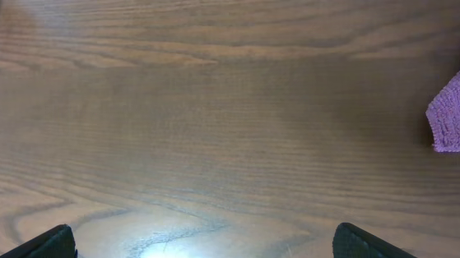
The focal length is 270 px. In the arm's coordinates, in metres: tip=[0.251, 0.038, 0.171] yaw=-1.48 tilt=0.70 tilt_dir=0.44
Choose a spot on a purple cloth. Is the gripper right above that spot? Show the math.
Purple cloth: pixel (446, 110)
Where the gripper would land: (251, 221)
Gap right in the picture ≈ 0.171 m
Gap up in the picture ≈ 0.097 m
Picture right, in the arm's axes = (cos(yaw), sin(yaw)) = (cos(-1.48), sin(-1.48)) = (0.091, -0.996)
Picture up, in the arm's axes = (-sin(yaw), cos(yaw)) = (0.996, 0.091)
Move = gap right × picture right + gap up × picture up = 0.171 × (0.091, -0.996) + 0.097 × (0.996, 0.091) = (0.112, -0.161) m
Goal = tip + move = (0.251, 0.038) + (0.112, -0.161) = (0.363, -0.123) m
Length of the move = √(0.112² + (-0.161)²) = 0.196 m
Lined up (within 0.02 m)? 0.196 ≥ 0.02, so no
